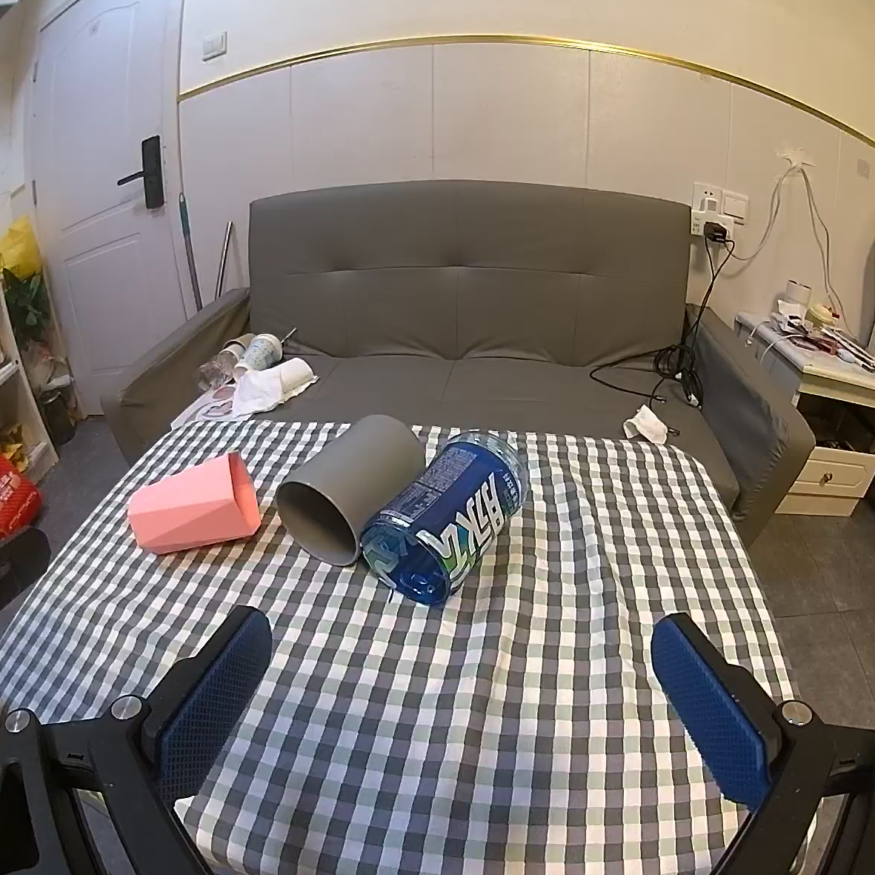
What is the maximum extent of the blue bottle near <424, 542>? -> About 0.121m.
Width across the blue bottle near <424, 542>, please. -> About 0.059m, judging by the image.
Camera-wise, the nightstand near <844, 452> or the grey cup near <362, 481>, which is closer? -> I'd say the grey cup.
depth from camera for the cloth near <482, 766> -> Somewhere near 0.195m.
